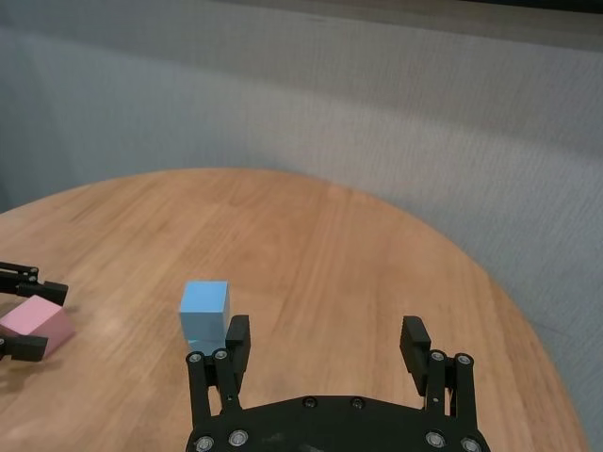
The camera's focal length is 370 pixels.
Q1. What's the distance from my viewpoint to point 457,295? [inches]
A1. Somewhere near 14.3 in.

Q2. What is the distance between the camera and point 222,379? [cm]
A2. I'd estimate 13.1 cm.

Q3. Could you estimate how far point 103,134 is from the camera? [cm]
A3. It's 73.9 cm away.

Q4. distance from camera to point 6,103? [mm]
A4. Maybe 854 mm.

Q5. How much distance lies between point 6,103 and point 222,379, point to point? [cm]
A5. approx 103.6 cm

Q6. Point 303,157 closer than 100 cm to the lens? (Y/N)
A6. Y

